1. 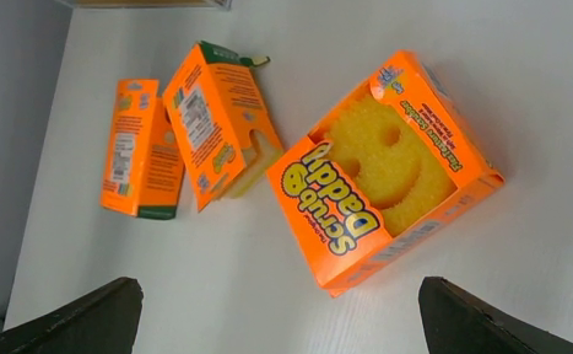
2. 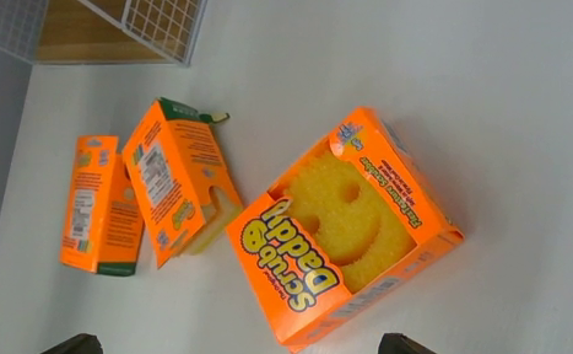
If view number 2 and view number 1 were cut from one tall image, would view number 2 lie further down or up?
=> Up
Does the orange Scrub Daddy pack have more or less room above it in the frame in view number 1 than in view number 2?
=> Less
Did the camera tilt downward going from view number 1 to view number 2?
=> No
